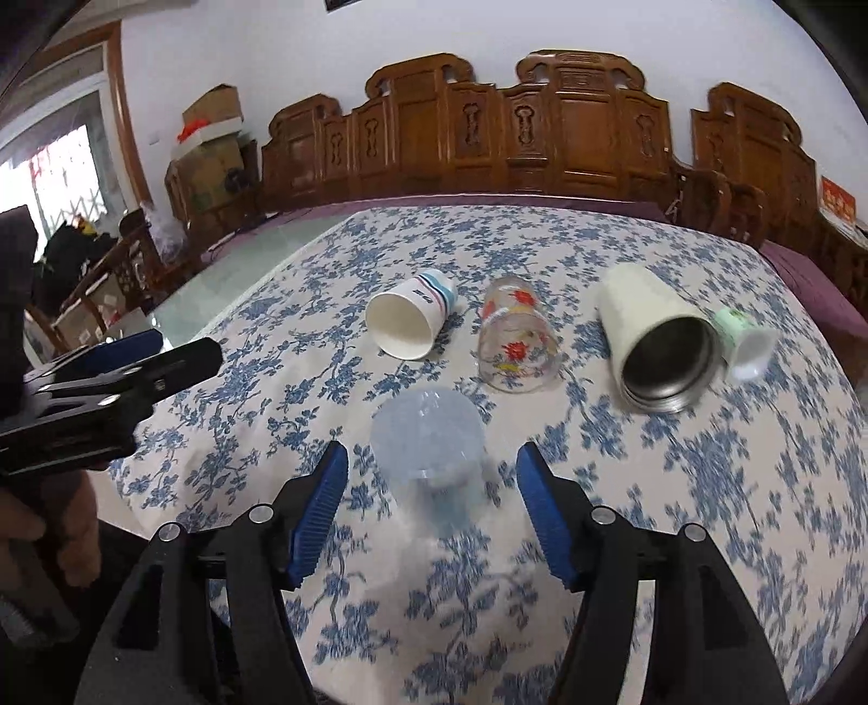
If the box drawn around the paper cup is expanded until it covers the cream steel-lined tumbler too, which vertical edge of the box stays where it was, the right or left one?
left

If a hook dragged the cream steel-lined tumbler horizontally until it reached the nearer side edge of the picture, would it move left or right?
right

